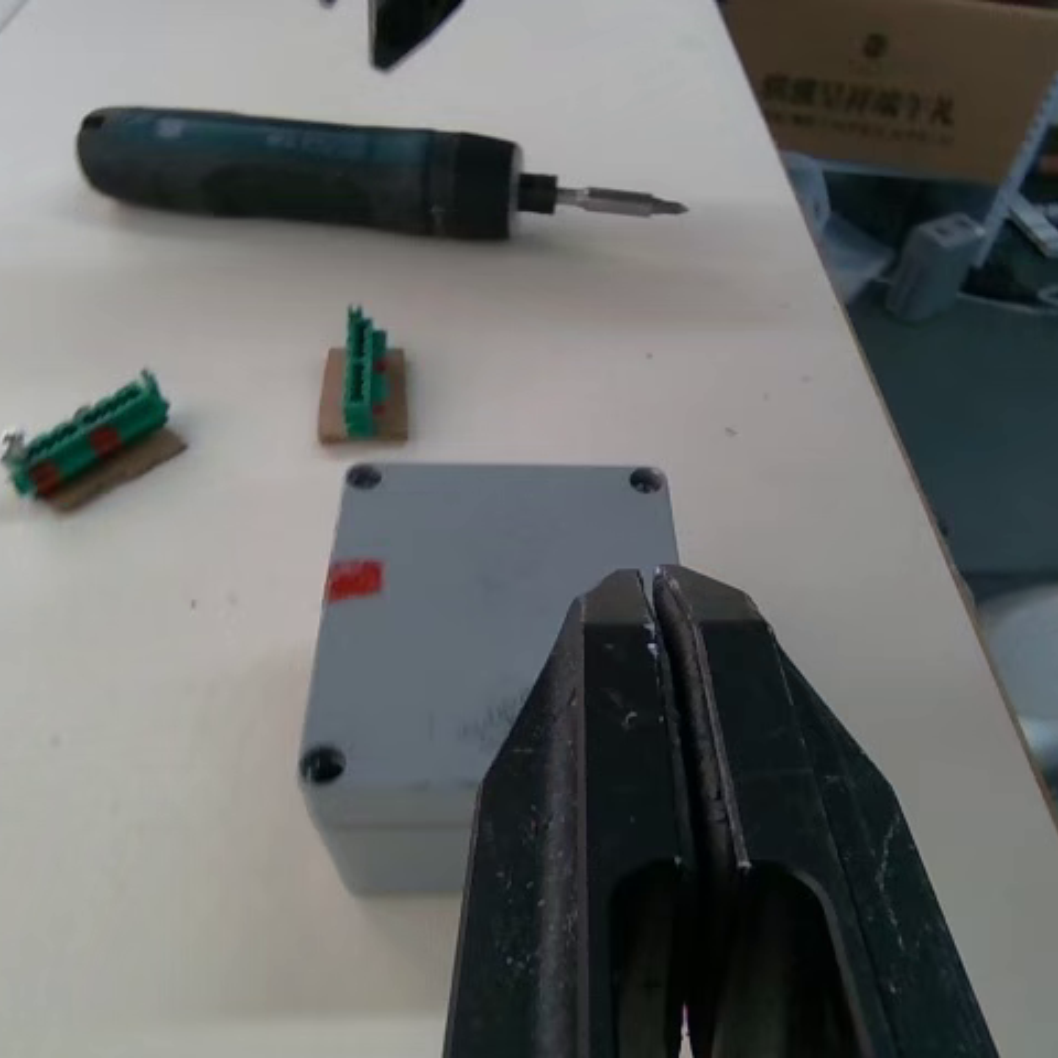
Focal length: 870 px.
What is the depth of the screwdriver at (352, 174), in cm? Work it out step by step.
Real size ≈ 23.7 cm
Edge pixels: (78, 149), (682, 206)
Size in the image = √((682 - 78)² + (206 - 149)²) = 607 px
Distance = focal length · real size / size in the image = 870 · 23.7 / 607 = 34.0 cm
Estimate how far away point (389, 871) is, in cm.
17.7
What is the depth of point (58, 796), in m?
0.199
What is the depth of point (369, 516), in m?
0.189
